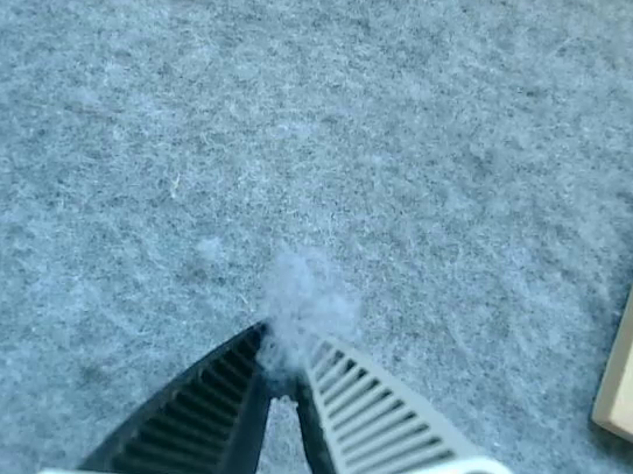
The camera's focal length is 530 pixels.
The point at 444,129 — depth?
Answer:
16.9cm
Tell me the distance from the viewpoint to the grey carpet seen at 177,106.
Answer:
15.9cm
From where this photo was taken, how far away is the point at 328,231?
Answer:
15.5cm
Tell me the distance between the camera and the point at 307,125.
Answer:
16.3cm
